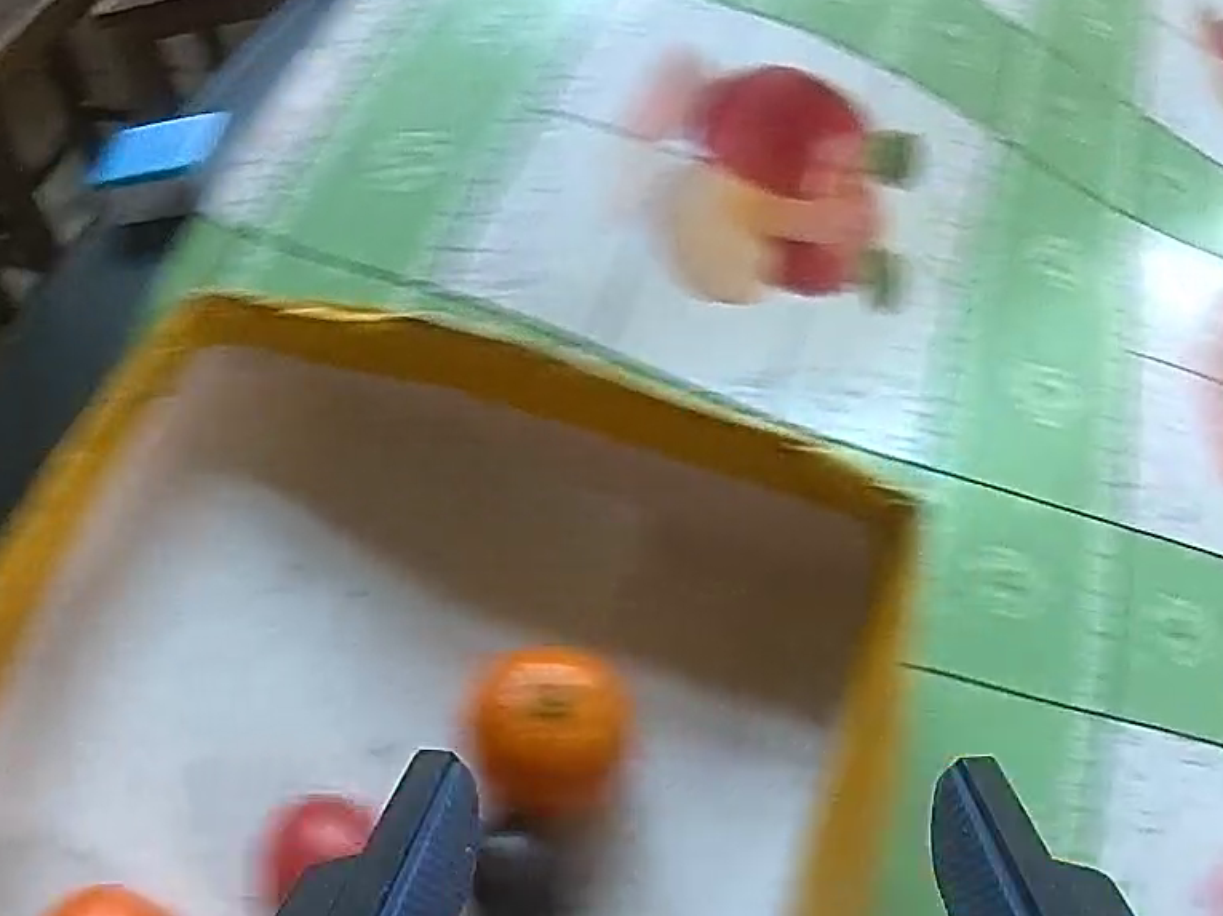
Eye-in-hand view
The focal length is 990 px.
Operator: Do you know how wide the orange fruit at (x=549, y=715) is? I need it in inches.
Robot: ~1.2 inches
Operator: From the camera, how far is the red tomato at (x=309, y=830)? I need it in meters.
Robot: ~0.174 meters
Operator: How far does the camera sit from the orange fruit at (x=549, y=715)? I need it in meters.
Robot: ~0.187 meters
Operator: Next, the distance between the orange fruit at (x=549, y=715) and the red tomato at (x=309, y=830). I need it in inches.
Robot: ~2.1 inches
